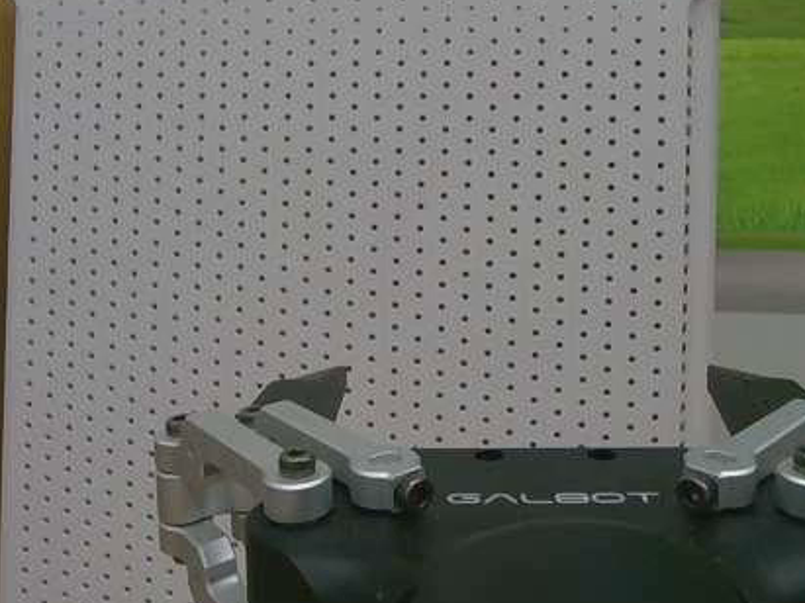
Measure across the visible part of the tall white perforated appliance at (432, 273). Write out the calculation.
Real size ≈ 53.8 cm
Edge pixels: (10, 268), (712, 277)
Apparent size = √((712 - 10)² + (277 - 268)²) = 702 px
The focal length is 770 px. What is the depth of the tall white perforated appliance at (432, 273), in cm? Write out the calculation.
Depth = focal length × real size / apparent size = 770 × 53.8 / 702 = 59.0 cm
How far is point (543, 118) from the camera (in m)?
0.551
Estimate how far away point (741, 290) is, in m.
1.047
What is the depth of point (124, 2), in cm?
59.4
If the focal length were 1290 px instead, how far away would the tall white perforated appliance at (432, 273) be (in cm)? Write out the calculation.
Depth = focal length × real size / apparent size = 1290 × 53.8 / 702 = 98.9 cm
